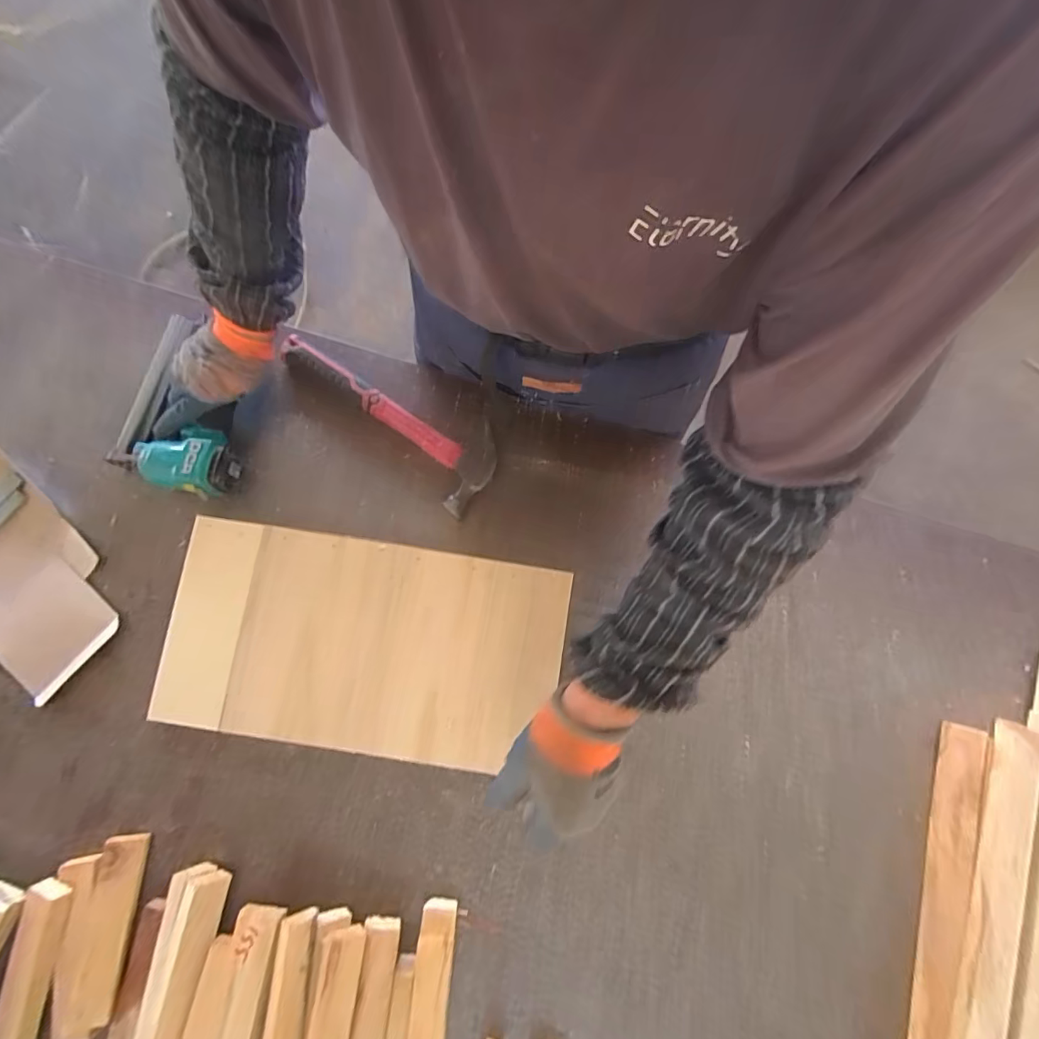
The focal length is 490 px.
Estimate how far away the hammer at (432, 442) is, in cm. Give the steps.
Opposite edges: (289, 334), (469, 504)
Actual span parallel to the image plane ~ 31.6 cm
Span in the image = sqrt((469 - 289)**2 + (504 - 334)**2) = 248 px
Depth = focal length * actual span / span in the image = 490 * 31.6 / 248 = 62.4 cm
